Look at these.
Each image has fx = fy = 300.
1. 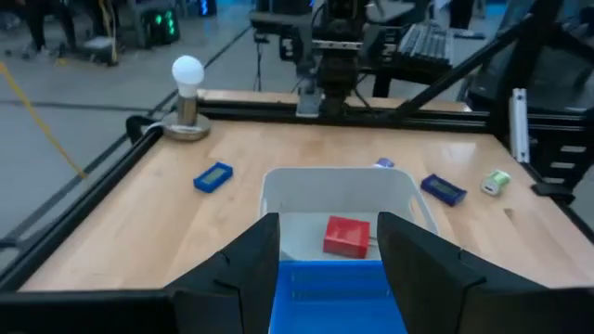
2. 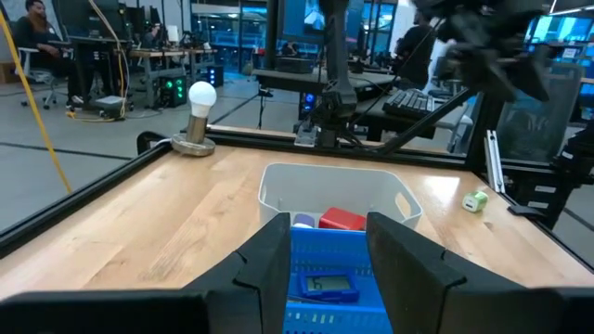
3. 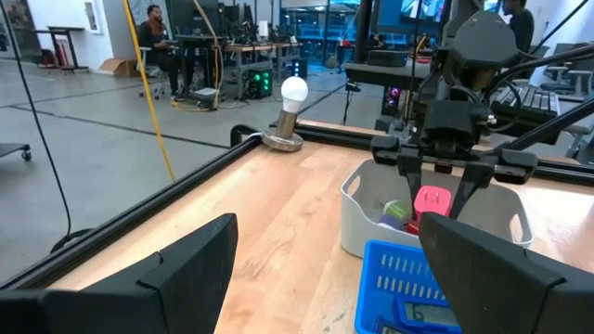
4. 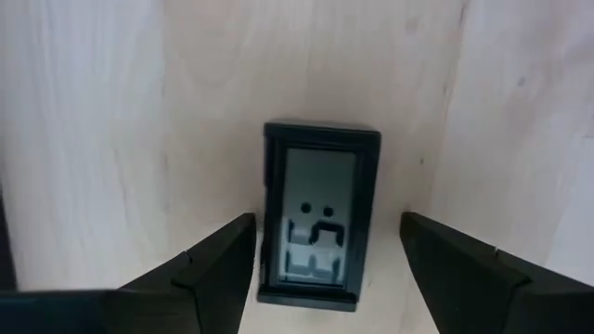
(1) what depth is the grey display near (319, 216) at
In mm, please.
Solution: 98 mm.
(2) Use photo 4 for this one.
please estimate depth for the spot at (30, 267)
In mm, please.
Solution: 115 mm.
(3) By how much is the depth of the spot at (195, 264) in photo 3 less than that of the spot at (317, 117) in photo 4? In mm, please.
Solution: 22 mm.
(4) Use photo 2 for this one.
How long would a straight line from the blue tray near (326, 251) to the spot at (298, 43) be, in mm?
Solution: 975 mm.
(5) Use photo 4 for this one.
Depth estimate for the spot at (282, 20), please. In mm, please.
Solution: 88 mm.
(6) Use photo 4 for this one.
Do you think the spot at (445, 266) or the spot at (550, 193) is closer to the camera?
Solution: The spot at (445, 266).
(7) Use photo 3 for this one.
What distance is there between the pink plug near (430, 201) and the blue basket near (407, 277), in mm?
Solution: 92 mm.
